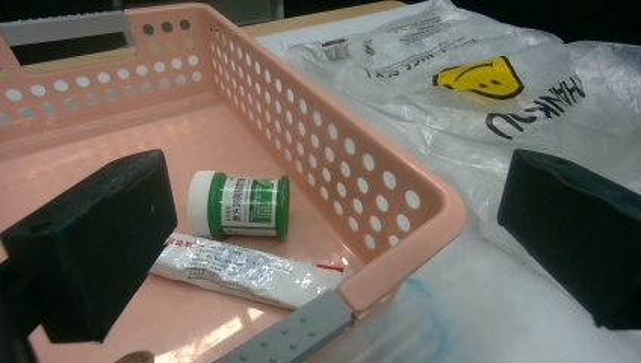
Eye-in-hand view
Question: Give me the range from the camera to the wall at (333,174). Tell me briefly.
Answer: The range from the camera to the wall at (333,174) is 19.4 centimeters.

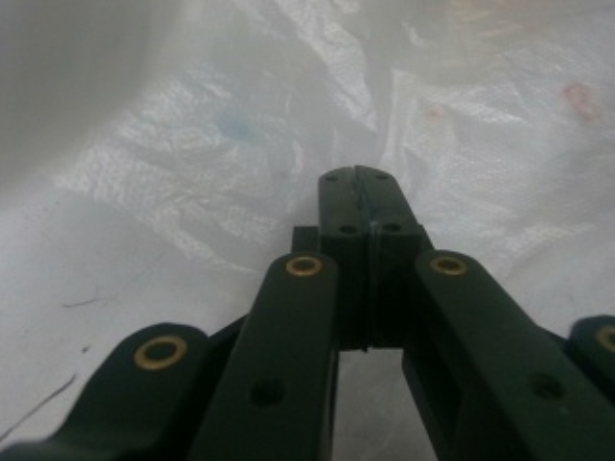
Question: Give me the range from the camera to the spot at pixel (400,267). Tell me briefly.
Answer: The range from the camera to the spot at pixel (400,267) is 8.3 centimeters.

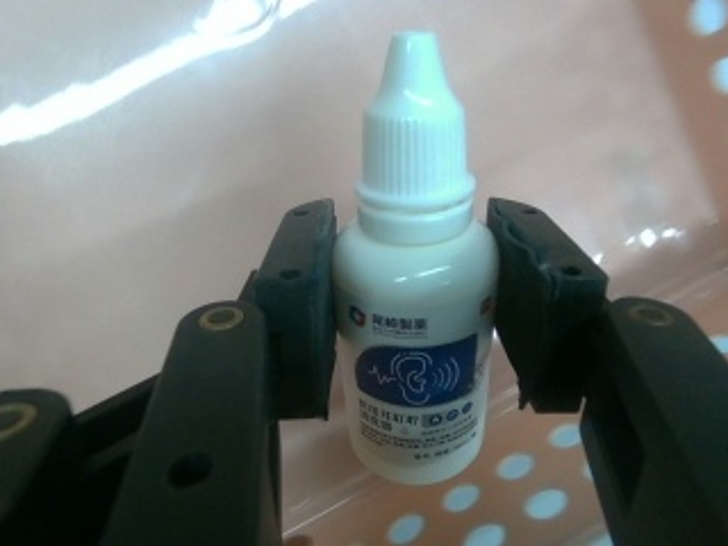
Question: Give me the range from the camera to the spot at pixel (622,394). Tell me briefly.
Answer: The range from the camera to the spot at pixel (622,394) is 6.7 centimeters.

